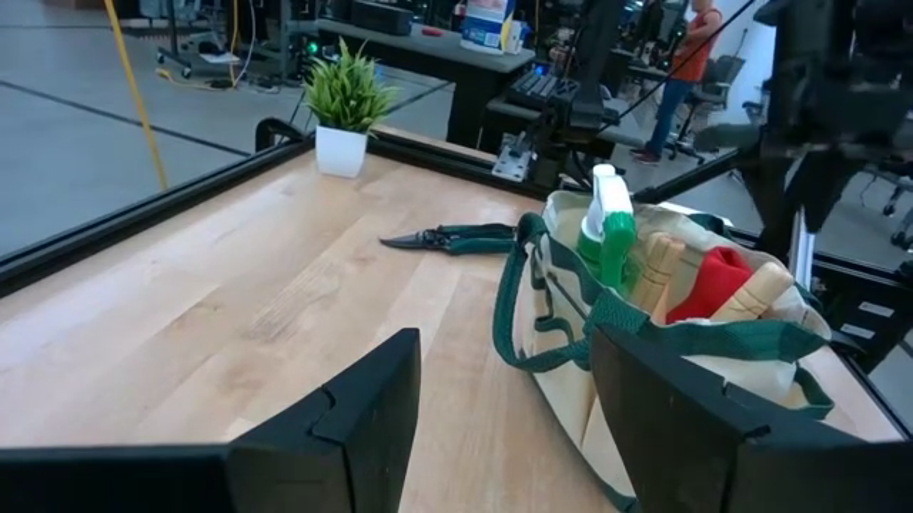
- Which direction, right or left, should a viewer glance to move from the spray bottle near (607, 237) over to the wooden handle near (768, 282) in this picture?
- Right.
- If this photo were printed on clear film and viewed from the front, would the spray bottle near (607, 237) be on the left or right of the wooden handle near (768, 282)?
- Left.
